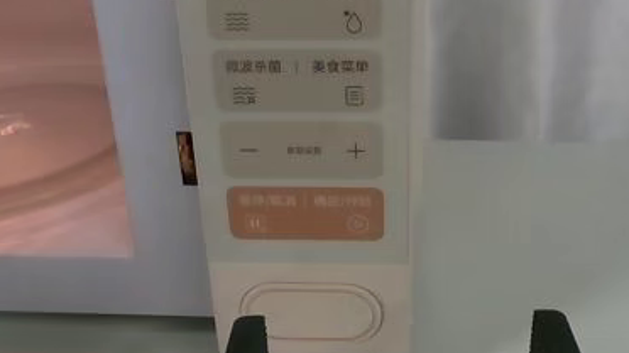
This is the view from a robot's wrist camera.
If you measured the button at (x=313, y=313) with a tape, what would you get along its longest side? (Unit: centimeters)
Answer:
5.7 centimeters
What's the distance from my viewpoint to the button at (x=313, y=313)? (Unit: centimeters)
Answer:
26.8 centimeters
